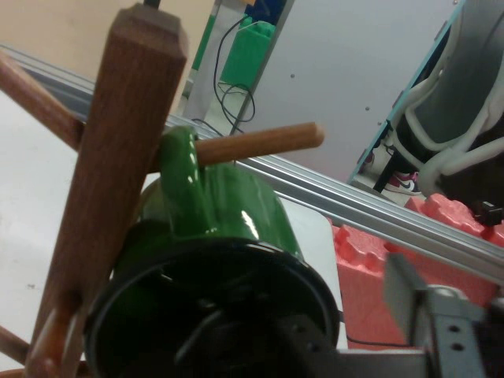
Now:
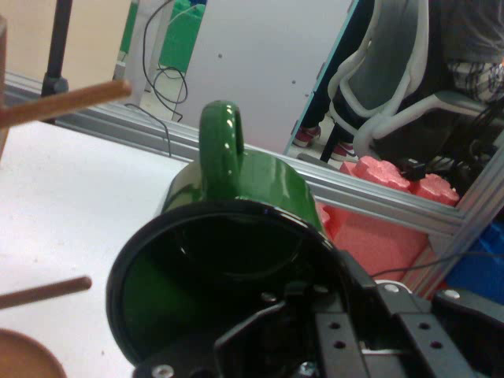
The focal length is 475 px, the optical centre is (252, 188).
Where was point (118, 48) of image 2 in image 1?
[191, 64]
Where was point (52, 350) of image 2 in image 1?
out of view
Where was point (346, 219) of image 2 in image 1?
[413, 261]
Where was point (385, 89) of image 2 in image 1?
[458, 123]
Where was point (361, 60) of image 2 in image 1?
[431, 89]
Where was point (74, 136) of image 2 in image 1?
hidden
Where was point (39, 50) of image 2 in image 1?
hidden
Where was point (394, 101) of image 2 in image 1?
[467, 137]
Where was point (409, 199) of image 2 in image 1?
[484, 246]
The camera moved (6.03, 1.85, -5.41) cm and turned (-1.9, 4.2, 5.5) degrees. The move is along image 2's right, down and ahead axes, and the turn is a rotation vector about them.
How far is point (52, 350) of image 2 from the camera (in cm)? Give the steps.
Same point in image 1: out of view, so can't triangulate
Depth by eye ≈ 43.1 cm
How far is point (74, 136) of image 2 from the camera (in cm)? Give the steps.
Same point in image 1: hidden, so can't triangulate
Depth by eye ≈ 72.2 cm
